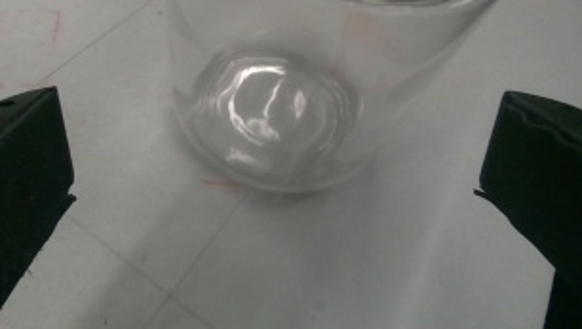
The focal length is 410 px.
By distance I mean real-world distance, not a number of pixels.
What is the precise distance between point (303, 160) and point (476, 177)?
0.074 meters

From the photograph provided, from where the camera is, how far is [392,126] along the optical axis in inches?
7.17

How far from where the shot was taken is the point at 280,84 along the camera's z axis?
0.588ft

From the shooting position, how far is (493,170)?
8.8cm

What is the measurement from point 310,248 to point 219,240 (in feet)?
0.104

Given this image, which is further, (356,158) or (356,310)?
(356,158)

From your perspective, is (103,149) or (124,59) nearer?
(103,149)

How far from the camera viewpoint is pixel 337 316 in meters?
0.136

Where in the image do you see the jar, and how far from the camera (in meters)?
(272, 92), 0.176 meters

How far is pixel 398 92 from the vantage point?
0.634 ft

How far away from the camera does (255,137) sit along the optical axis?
0.535 ft

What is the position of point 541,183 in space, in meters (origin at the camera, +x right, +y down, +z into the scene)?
(0.044, 0.003, 0.078)

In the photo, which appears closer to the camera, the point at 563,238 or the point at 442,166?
the point at 563,238

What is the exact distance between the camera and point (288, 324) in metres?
0.132

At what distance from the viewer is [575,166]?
7.1cm

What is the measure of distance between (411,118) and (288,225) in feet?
0.258

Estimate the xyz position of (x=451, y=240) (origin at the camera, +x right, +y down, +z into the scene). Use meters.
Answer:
(0.059, 0.028, 0.161)

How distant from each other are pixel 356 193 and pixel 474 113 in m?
0.077
